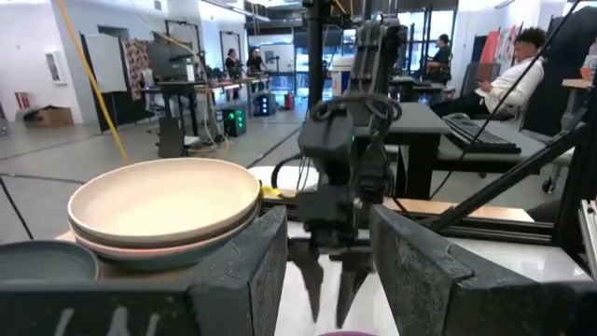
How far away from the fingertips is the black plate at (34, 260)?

Straight-line range from the fingertips to the black plate at (34, 260): 309 millimeters.

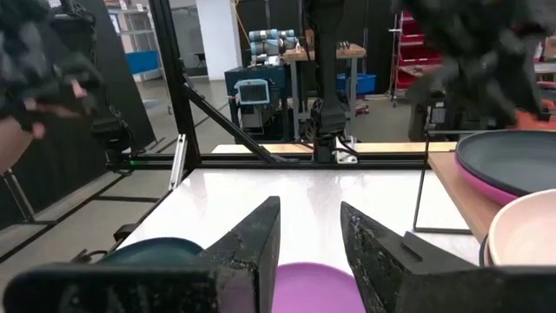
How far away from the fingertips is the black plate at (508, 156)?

Straight-line range from the fingertips to the black plate at (508, 156): 353 millimeters.

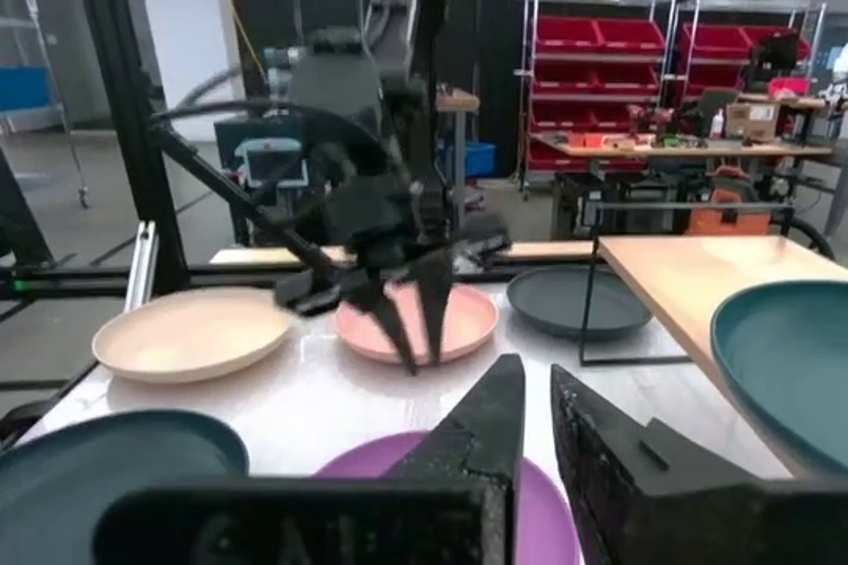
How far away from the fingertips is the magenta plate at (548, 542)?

Straight-line range from the fingertips to the magenta plate at (548, 542): 270 millimeters.

